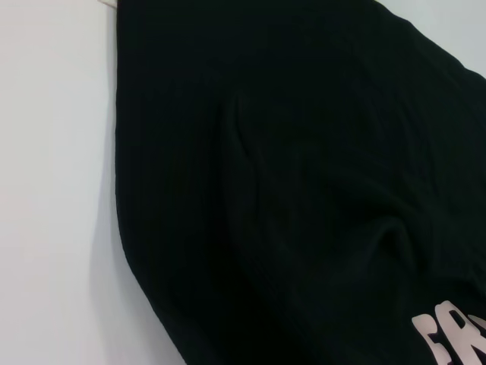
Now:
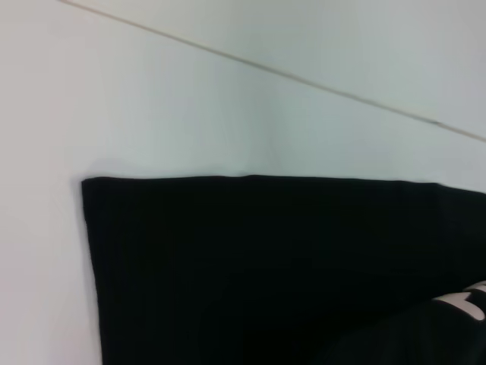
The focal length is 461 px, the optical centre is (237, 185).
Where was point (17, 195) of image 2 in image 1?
[52, 195]
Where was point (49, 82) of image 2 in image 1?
[96, 83]
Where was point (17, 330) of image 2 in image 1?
[37, 349]
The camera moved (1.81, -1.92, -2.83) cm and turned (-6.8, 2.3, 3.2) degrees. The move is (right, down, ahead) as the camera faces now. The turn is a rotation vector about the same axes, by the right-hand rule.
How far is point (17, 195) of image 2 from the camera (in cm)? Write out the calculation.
Same point in image 1: (52, 195)
Lens distortion: small
With the camera's turn undone = (52, 195) rotated by (6.8, -2.3, -3.2) degrees = (29, 151)
Parallax in y = 151 - 195 = -44 px
Pixels from centre = 151 - 185 = -34 px
Depth = (focal length × move down - pixels from centre × move ahead) / parallax = (461 × (-1.92) - (-34) × (-2.83)) / (-44) = (-885.12 - 96.22) / (-44) = -981.34 / (-44) = 22.3 cm
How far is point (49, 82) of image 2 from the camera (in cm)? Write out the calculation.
Same point in image 1: (96, 83)
Lens distortion: small
With the camera's turn undone = (96, 83) rotated by (6.8, -2.3, -3.2) degrees = (63, 31)
Parallax in y = 31 - 82 = -51 px
Pixels from centre = 31 - 185 = -154 px
Depth = (focal length × move down - pixels from centre × move ahead) / parallax = (461 × (-1.92) - (-154) × (-2.83)) / (-51) = (-885.12 - 435.82) / (-51) = -1320.94 / (-51) = 25.9 cm
